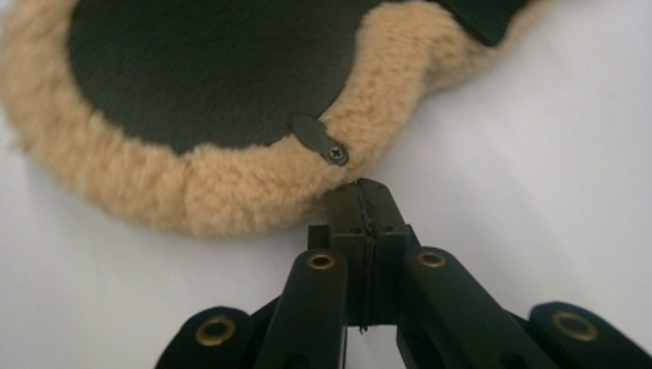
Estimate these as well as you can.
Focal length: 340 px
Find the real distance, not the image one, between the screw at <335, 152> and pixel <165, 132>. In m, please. 0.056 metres
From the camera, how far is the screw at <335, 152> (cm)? 11.0 centimetres
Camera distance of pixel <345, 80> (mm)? 121 millimetres
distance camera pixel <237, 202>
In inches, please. 4.1 inches
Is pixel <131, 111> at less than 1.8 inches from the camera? no
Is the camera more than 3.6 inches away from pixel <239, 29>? yes
